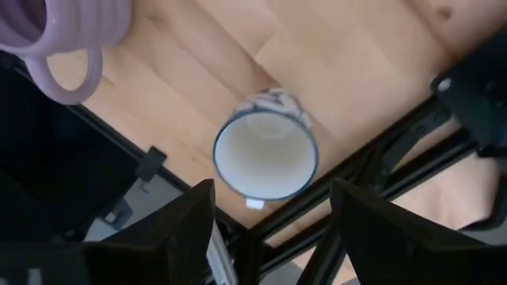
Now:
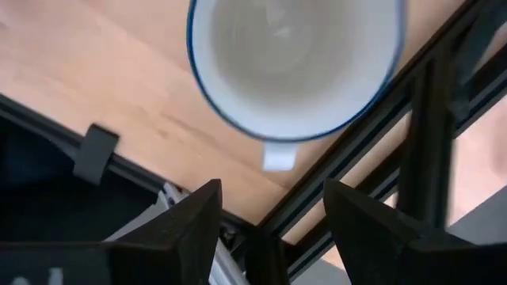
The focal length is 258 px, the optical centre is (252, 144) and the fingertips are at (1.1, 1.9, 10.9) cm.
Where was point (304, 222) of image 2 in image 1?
[282, 234]
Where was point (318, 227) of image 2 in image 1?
[293, 239]
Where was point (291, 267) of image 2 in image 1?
[267, 264]
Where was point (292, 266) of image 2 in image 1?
[269, 263]
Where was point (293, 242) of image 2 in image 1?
[274, 246]
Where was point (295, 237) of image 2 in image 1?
[275, 243]
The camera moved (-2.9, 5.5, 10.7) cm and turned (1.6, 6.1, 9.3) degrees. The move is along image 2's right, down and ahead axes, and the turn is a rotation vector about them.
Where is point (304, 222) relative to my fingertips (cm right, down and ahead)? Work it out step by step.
Match in image 1: (282, 234)
Lens distortion: small
Without the rotation = (282, 234) rotated by (-1.6, -6.1, -9.3) degrees = (269, 237)
Disparity in x = 269 − 304 = -35 px
Pixels from centre = 269 − 252 = 17 px
Depth = (focal length × move right − pixels from centre × move ahead) / disparity = (258 × (-2.9) − 17 × 10.7) / (-35) = (-748.2 − 181.9) / (-35) = -930.1 / (-35) = 26.6 cm
Right of the camera = (x − centre x) × depth / focal length = (304 − 252) × 26.6 / 258 = 5.4 cm
Down from the camera = (y − centre y) × depth / focal length = (222 − 144) × 26.6 / 258 = 8.0 cm
Offset = (right, down, depth) − fingertips = (5.4, 8.0, 26.6) − (1.1, 1.9, 10.9) = (4.3, 6.1, 15.7) cm
Between the fingers? no
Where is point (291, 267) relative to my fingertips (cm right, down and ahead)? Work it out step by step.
Match in image 1: (267, 264)
Lens distortion: small
Without the rotation = (267, 264) rotated by (-1.6, -6.1, -9.3) degrees = (260, 270)
Disparity in x = 260 − 291 = -31 px
Pixels from centre = 260 − 252 = 8 px
Depth = (focal length × move right − pixels from centre × move ahead) / disparity = (258 × (-2.9) − 8 × 10.7) / (-31) = (-748.2 − 85.6) / (-31) = -833.8 / (-31) = 26.9 cm
Right of the camera ≈ 4.1 cm
Down from the camera ≈ 13.0 cm
Offset = (right, down, depth) − fingertips = (4.1, 13.0, 26.9) − (1.1, 1.9, 10.9) = (3.0, 11.1, 16.0) cm
Between the fingers? no
